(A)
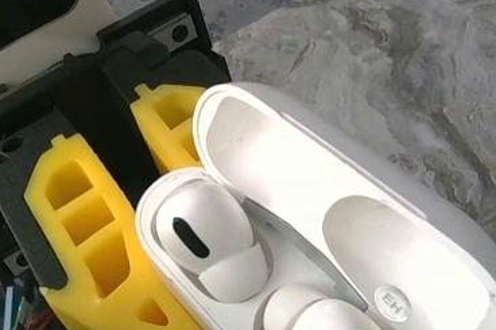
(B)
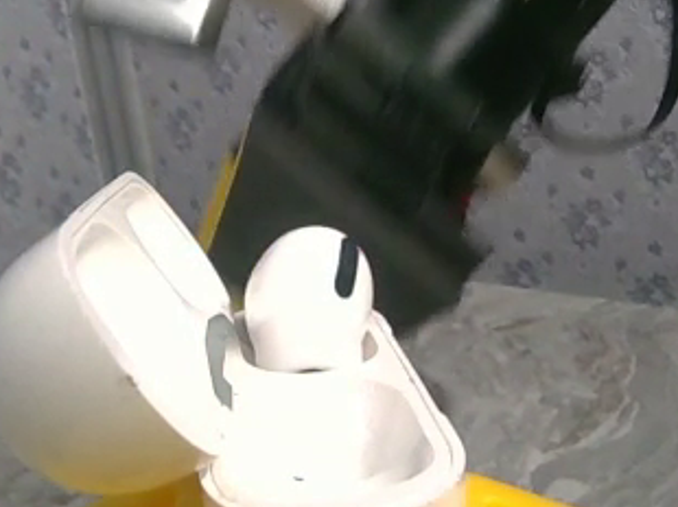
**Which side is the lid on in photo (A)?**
right

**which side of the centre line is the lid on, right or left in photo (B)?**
left

